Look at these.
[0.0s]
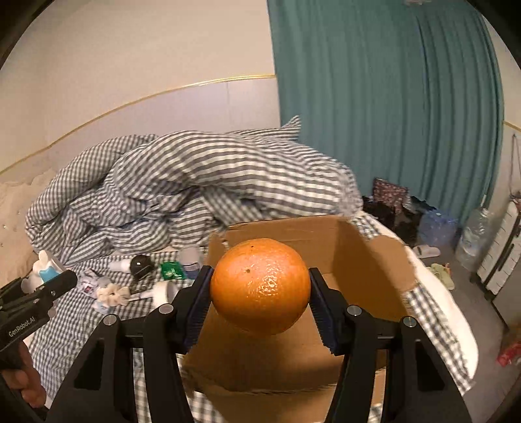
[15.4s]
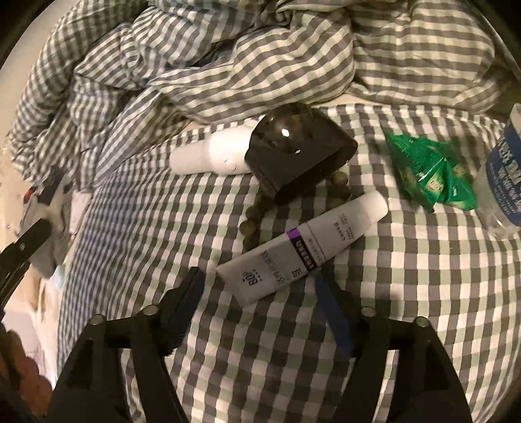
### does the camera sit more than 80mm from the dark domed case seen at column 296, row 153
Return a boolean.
true

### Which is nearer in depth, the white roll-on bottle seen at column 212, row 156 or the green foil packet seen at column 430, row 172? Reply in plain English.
The green foil packet.

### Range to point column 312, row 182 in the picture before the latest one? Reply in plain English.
I'd say 373mm.

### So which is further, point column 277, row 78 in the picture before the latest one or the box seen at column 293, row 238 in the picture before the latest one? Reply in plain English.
Point column 277, row 78 in the picture before the latest one is the farther one.

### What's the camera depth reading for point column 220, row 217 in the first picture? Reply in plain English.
About 481mm from the camera.

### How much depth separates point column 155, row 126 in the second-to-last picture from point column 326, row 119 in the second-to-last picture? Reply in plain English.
My estimate is 200mm.

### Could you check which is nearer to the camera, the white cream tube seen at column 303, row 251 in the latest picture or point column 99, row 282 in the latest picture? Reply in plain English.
The white cream tube seen at column 303, row 251 in the latest picture is nearer the lens.

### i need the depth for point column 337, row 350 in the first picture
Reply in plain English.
I'd say 62mm.

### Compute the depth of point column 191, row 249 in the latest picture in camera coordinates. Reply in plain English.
That's 162mm.

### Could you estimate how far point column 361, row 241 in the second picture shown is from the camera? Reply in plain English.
Looks like 117mm.

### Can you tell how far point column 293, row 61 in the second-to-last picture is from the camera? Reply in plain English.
It's 1086mm away.

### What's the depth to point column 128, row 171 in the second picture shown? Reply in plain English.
Approximately 272mm.

